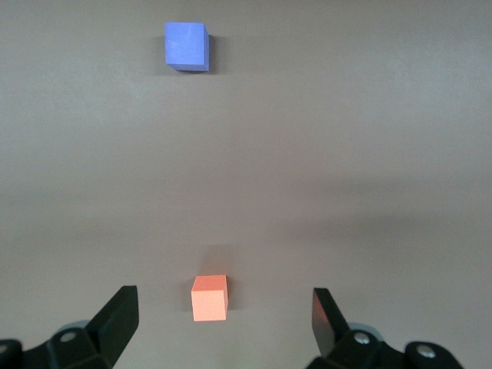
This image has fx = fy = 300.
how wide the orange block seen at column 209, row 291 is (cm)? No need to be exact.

Approximately 6 centimeters.

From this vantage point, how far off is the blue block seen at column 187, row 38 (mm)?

Approximately 448 millimeters.

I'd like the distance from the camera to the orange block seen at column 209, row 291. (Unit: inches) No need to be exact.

Approximately 21 inches.

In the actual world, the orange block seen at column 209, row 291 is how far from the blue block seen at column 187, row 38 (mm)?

Approximately 428 millimeters.

